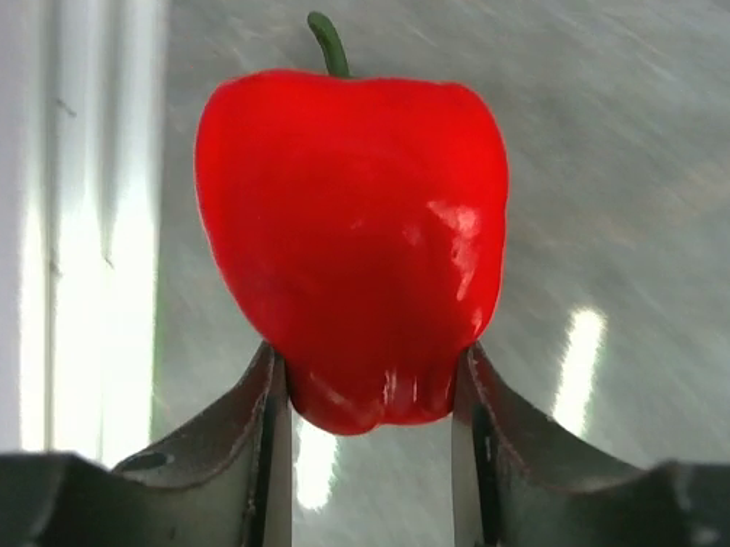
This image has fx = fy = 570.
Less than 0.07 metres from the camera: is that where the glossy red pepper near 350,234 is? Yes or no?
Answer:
no
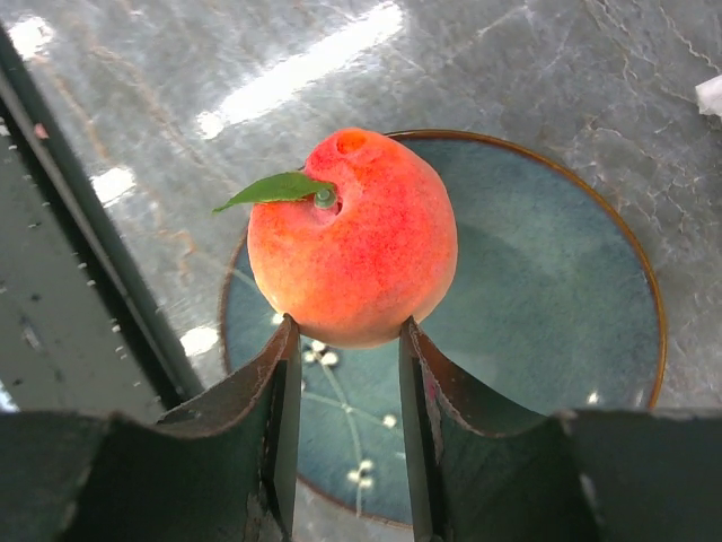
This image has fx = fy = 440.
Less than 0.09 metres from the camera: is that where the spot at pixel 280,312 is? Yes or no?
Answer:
no
